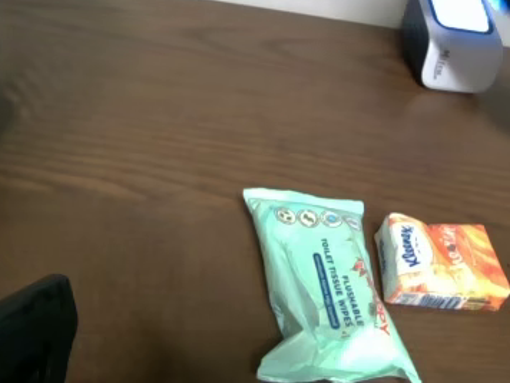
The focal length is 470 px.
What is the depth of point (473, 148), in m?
0.44
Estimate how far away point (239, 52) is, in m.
0.49
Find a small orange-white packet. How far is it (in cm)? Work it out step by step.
Position in the image: (440, 266)
Opposite edges: (380, 257), (501, 270)
Apparent size = √((501 - 380)² + (270 - 257)²) = 122 px
True size ≈ 7.4 cm
Distance = focal length × true size / apparent size = 470 × 7.4 / 122 = 28.5 cm
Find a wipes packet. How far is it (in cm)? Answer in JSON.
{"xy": [341, 346], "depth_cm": 23.0}
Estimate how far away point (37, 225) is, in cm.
28.2
